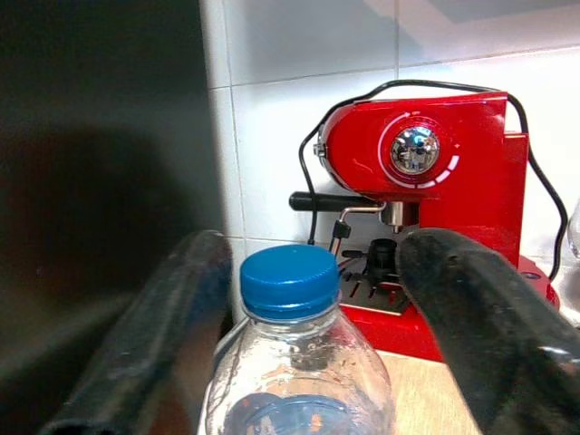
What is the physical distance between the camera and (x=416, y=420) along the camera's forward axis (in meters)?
0.32

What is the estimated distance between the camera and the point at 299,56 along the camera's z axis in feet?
1.98

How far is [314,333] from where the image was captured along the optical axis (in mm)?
121

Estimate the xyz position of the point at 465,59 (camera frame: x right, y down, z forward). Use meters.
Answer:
(0.247, -0.216, 0.512)

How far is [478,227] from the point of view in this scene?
35.5 cm

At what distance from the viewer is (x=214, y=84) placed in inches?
26.46

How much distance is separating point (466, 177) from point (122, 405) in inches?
14.04

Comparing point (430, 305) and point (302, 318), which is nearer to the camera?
point (430, 305)

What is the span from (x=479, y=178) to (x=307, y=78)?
35.8cm

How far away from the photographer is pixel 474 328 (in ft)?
0.23

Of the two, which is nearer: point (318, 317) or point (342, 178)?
point (318, 317)

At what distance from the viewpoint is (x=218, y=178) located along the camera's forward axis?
2.136ft

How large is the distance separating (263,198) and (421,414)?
18.10 inches

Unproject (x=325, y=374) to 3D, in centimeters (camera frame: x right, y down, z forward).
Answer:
(1.2, 5.3, 12.0)

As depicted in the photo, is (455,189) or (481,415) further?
(455,189)

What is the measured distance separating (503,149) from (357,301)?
24.5 cm

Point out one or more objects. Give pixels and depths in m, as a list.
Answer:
- blue cap (290, 280): 0.114 m

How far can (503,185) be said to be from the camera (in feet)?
1.11
